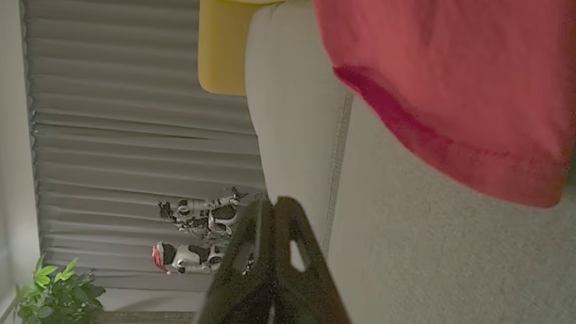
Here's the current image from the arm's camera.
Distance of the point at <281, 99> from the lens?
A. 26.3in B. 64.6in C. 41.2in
C
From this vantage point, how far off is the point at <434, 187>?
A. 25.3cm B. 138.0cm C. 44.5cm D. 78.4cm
A
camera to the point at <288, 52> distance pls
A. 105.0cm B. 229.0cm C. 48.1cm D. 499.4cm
A
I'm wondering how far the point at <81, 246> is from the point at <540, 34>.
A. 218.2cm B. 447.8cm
B
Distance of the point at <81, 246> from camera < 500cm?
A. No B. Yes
B
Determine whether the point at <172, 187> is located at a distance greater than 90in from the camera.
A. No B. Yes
B
